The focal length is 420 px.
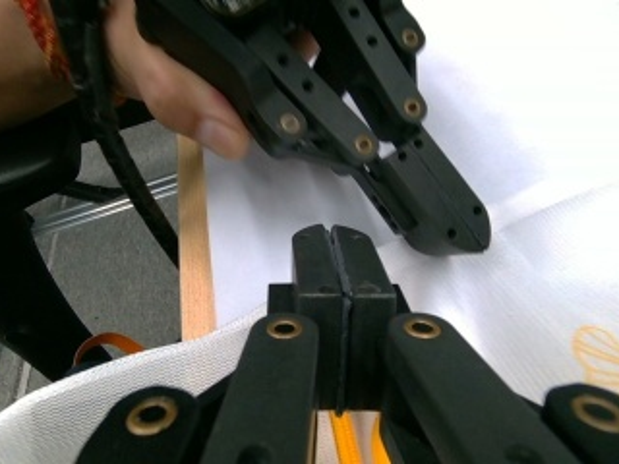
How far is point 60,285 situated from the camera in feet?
3.526

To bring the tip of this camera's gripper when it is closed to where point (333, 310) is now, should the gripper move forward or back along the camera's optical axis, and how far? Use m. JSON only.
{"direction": "back", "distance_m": 0.039}

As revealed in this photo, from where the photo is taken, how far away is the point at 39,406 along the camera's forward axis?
116mm

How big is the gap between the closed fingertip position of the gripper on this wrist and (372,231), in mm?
58

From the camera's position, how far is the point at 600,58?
196 mm

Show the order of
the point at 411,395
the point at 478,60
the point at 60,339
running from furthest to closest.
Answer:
1. the point at 60,339
2. the point at 478,60
3. the point at 411,395

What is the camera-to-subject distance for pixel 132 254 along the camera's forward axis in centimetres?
108.9

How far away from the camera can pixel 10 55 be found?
0.659 ft

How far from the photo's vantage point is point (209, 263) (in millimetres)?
190

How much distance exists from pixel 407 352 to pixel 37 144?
252 millimetres

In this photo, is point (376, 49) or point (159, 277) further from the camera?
point (159, 277)

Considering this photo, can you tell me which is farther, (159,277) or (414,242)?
(159,277)

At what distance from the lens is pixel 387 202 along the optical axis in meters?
0.129

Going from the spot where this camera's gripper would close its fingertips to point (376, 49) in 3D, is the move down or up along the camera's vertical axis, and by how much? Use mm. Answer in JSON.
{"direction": "up", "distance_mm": 61}

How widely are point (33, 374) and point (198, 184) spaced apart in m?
1.020

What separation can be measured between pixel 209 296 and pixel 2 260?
18.5 cm

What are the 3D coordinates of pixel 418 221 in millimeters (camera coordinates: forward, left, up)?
(126, -32, 3)

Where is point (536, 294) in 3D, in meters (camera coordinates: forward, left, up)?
(0.135, -0.072, -0.020)

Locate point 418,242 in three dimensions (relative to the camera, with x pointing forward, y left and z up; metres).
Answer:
(0.131, -0.033, -0.003)

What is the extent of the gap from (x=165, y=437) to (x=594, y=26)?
0.849 ft

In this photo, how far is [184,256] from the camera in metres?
0.201

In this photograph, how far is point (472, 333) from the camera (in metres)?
0.133

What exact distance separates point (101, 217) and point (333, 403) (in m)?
1.281

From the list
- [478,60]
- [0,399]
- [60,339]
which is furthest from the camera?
[0,399]

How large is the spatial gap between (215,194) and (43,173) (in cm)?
10.7

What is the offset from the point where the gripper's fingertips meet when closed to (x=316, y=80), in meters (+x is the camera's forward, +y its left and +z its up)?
(0.008, 0.003, 0.050)

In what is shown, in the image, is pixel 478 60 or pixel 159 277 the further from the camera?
pixel 159 277
